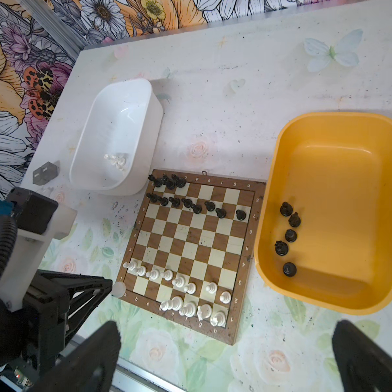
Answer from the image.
How far to the left or right of where the gripper is pointing is the yellow tray seen at (343, 117)? 16.9 cm right.
remaining end effector advance to the yellow tray seen at (343, 117)? 26.8 cm.
